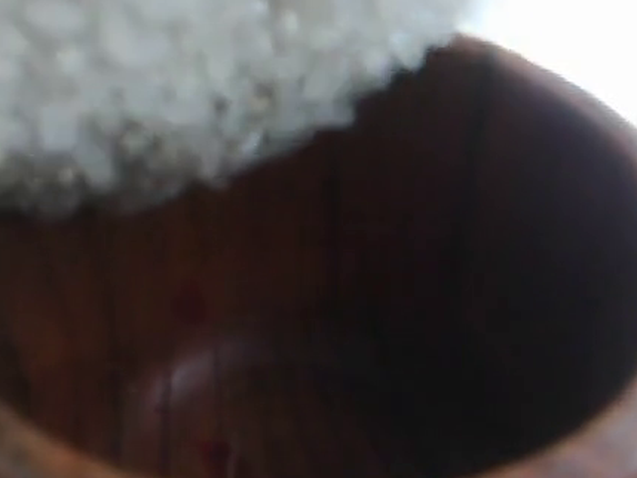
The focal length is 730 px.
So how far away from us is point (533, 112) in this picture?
Close to 8.9 centimetres.
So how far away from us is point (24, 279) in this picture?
Close to 8.6 centimetres.
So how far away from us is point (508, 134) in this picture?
Close to 9.3 centimetres.
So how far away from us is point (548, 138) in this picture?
Close to 8.9 centimetres.
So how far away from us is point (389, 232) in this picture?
Close to 10.8 centimetres.
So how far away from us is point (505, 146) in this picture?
Close to 9.3 centimetres.
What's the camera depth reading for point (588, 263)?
8.7 centimetres, roughly.
